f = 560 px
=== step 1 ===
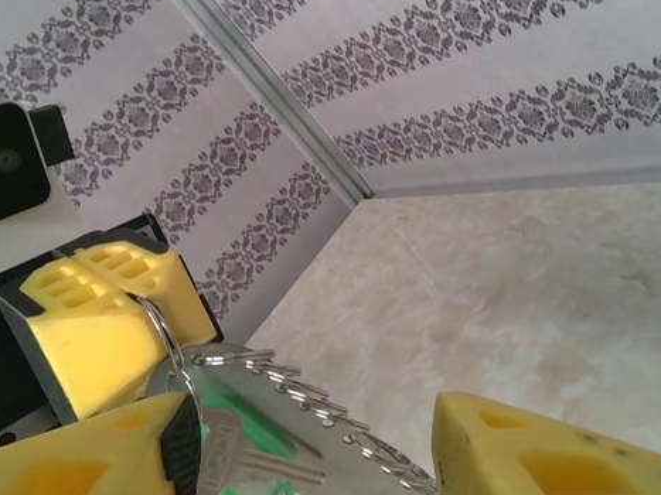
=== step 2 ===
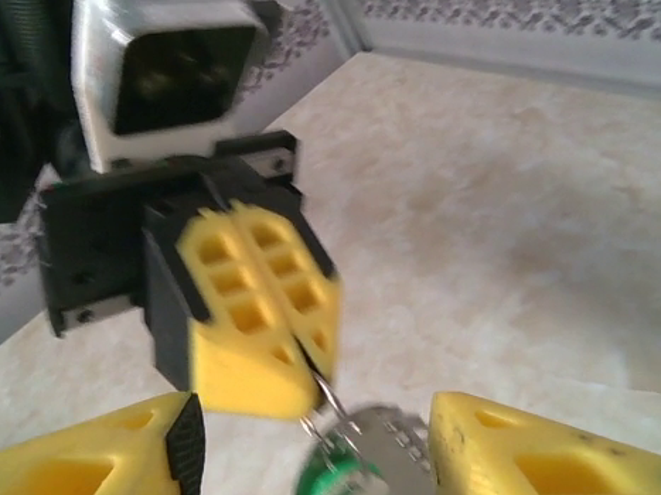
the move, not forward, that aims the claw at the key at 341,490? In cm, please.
right by 0.8cm; down by 6.3cm
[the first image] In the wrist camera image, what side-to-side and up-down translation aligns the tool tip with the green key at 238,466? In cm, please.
left by 2.1cm; down by 5.8cm
